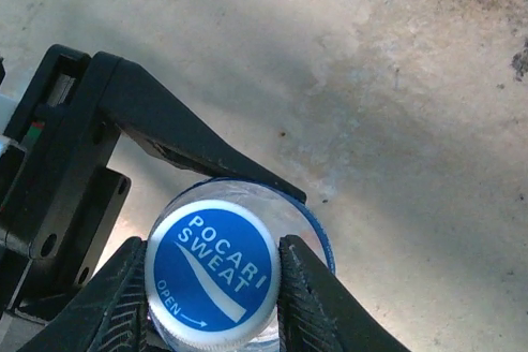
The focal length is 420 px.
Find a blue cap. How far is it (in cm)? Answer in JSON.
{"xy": [212, 263], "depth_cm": 8.8}
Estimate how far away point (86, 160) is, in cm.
14.7
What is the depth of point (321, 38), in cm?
27.9
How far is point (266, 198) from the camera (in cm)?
11.9
